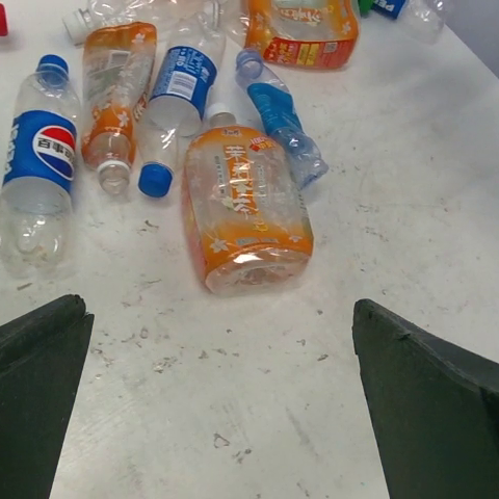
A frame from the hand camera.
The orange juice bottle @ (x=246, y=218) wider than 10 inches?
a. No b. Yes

a

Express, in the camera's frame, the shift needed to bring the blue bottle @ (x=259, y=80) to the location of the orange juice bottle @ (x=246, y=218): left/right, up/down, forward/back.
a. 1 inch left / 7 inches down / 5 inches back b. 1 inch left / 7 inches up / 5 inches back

a

